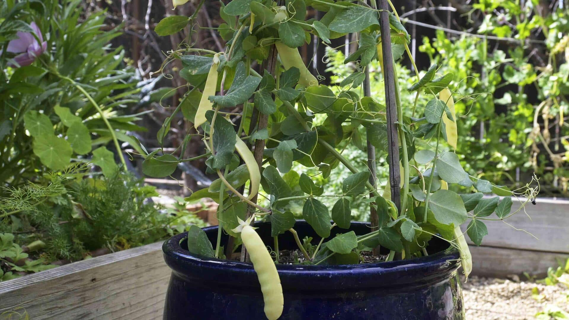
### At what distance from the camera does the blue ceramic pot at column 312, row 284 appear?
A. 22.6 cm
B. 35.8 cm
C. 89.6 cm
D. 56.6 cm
D. 56.6 cm

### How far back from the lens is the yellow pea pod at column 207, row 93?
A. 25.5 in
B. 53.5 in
A. 25.5 in

